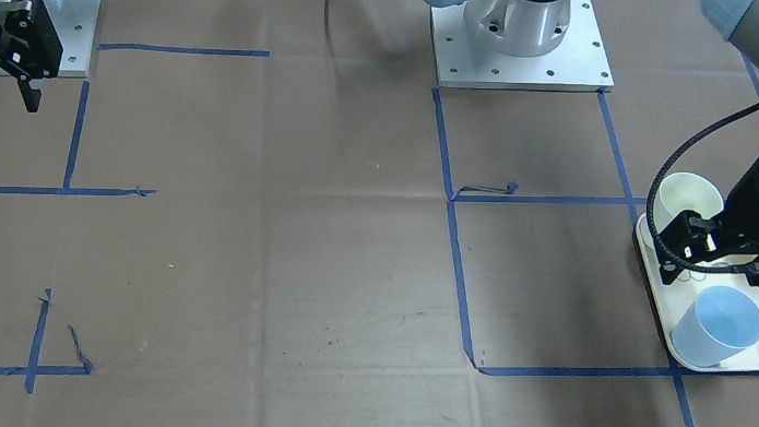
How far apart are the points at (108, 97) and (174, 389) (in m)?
0.434
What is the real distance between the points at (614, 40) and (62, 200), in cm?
82.8
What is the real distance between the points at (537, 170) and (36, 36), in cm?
68.7
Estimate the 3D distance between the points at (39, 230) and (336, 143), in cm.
39.5
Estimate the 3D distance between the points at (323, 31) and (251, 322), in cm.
48.1
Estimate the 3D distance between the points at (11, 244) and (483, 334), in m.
0.574
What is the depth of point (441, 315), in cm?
90.0
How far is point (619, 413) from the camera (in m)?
0.850
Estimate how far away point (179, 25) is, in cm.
110.8
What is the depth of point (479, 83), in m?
1.082
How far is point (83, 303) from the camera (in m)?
0.883
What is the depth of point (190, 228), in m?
0.941
